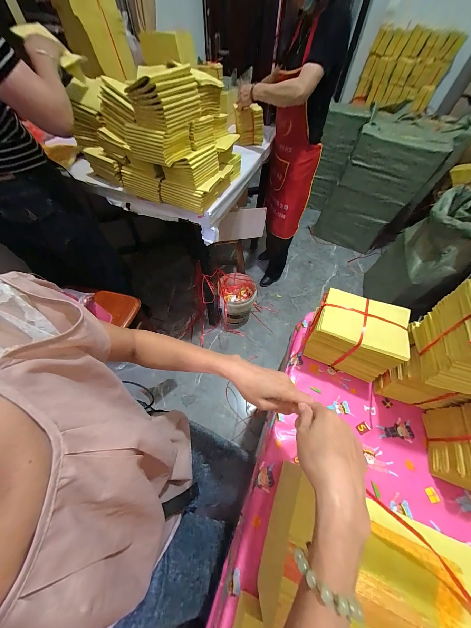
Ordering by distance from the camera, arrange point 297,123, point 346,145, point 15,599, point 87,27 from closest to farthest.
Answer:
1. point 15,599
2. point 297,123
3. point 87,27
4. point 346,145

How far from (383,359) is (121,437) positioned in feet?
1.46

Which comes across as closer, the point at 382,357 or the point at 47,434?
the point at 47,434

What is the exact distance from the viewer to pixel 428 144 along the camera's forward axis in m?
1.12

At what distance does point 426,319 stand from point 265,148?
1052 mm

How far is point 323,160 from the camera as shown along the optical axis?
163.9 centimetres

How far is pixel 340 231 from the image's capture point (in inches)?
68.92

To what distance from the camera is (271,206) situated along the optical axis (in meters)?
1.26

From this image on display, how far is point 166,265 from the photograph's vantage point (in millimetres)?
1566

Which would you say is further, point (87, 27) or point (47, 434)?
point (87, 27)

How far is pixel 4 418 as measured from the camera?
14.9cm

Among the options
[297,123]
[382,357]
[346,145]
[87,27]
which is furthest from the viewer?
[346,145]

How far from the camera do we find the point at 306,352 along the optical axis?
0.51 metres

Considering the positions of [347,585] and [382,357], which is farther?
[382,357]

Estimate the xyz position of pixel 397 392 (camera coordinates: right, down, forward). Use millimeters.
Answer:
(347, 168, 445)

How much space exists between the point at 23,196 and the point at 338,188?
5.768 ft

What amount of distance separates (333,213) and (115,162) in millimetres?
1572

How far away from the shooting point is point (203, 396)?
116.6 cm

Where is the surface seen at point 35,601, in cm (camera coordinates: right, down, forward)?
(-13.2, 18.9, 13.6)

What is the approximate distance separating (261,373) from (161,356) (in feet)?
0.59

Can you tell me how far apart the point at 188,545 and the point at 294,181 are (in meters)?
1.41

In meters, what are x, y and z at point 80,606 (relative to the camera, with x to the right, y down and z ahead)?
(-0.116, 0.219, 0.155)

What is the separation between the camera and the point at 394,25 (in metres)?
1.32
